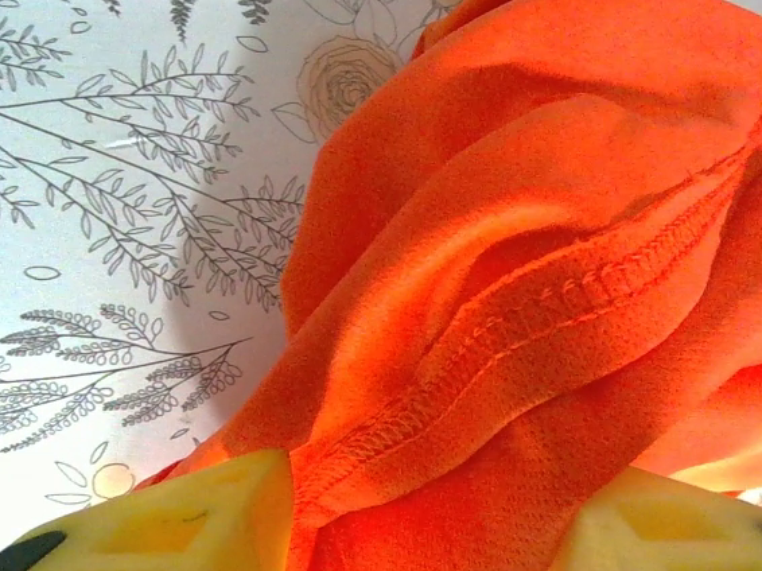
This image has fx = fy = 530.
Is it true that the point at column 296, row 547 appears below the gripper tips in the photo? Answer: Yes.
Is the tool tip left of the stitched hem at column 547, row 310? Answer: Yes.
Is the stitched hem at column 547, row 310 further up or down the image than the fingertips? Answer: Up.
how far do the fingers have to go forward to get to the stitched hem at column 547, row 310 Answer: 9 mm.
